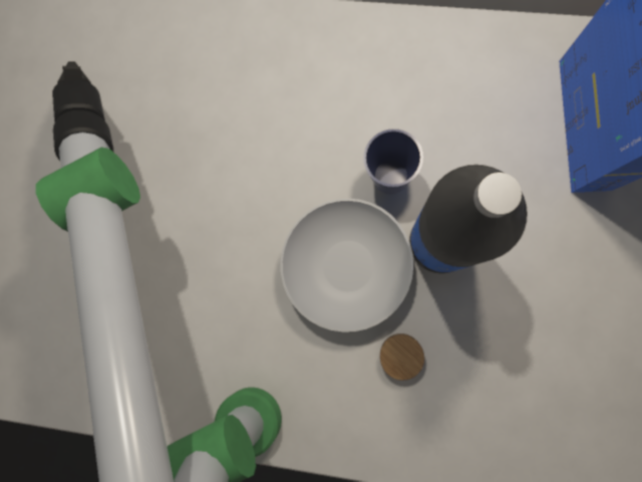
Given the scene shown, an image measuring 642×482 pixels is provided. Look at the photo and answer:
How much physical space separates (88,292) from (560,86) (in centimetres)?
64.3

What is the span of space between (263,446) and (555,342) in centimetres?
40.8

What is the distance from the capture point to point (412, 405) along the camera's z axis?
605 mm

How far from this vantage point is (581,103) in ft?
1.865

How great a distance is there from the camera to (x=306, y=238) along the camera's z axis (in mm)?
629

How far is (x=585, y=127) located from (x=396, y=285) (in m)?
0.313

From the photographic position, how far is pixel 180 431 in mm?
641

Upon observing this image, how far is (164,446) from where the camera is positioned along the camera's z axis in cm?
36.3

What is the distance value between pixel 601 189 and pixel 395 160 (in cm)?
27.7

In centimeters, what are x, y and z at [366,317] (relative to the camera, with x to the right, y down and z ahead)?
(6.1, 10.2, 59.8)

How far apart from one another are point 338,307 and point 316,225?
0.117 m

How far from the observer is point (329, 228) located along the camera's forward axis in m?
0.635

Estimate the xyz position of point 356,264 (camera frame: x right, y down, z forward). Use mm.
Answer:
(50, 33, 632)

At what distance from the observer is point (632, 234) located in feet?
1.948

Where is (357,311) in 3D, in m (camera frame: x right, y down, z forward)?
(0.050, 0.096, 0.612)

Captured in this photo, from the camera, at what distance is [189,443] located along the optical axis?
0.462 m

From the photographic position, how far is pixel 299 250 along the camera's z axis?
0.627 m

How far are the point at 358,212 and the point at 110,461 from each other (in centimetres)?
40.0
